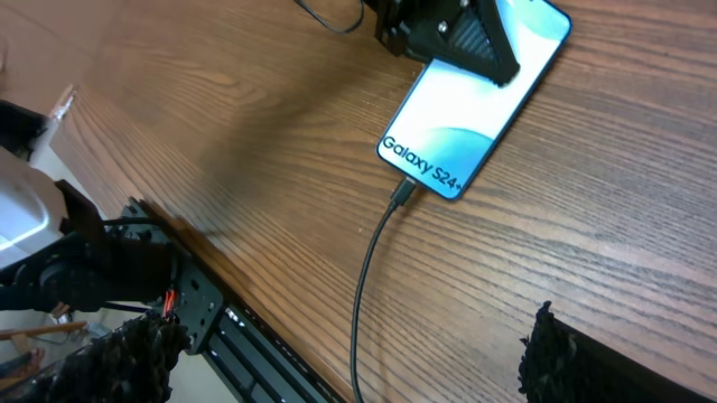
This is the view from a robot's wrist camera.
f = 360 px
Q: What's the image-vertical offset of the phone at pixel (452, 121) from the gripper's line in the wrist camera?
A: 0.4 inches up relative to the gripper axis.
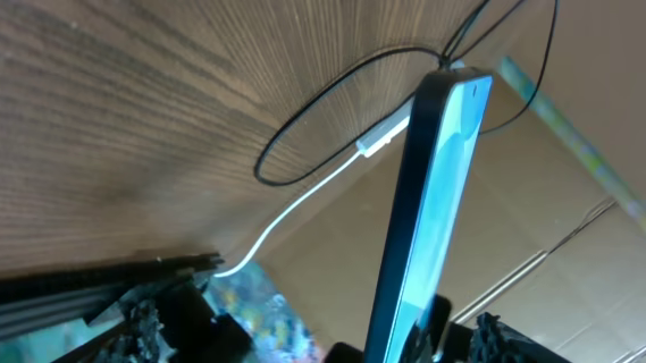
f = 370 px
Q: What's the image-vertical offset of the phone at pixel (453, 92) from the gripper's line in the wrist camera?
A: 2.3 inches up relative to the gripper axis.
